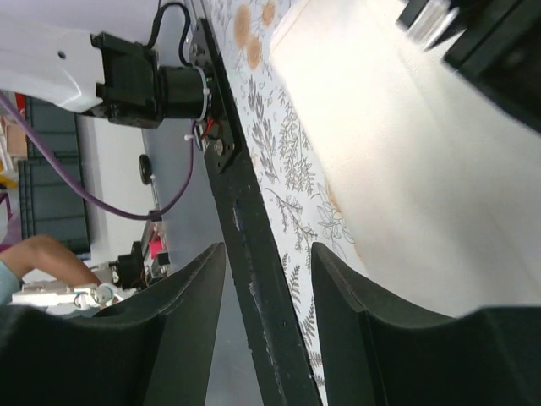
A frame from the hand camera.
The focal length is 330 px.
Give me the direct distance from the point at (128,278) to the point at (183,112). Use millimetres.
About 758mm
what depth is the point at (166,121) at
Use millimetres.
About 658mm
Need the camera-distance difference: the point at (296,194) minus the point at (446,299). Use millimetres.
About 111mm
